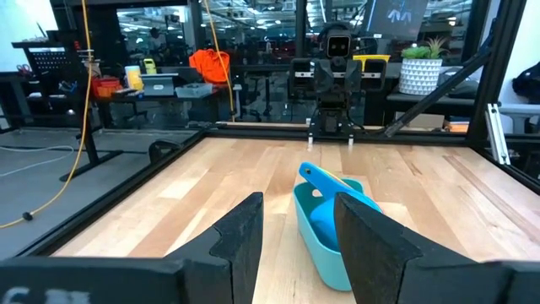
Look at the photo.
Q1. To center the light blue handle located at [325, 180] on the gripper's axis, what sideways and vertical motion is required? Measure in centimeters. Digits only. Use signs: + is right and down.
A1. (5.6, 9.4)

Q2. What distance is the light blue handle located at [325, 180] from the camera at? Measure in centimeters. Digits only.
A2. 34.9

